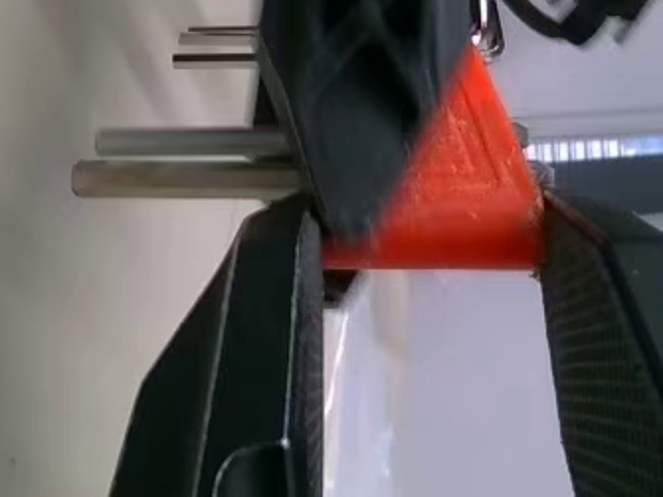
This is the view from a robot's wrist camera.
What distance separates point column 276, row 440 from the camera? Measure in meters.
0.062 meters
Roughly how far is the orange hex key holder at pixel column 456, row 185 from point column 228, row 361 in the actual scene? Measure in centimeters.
4.1 centimeters
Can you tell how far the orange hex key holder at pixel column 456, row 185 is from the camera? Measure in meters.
0.096 meters
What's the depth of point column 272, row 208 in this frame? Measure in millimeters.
89 millimeters
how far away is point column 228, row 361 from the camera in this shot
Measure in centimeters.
6.9 centimeters
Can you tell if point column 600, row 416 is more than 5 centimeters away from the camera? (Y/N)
Y
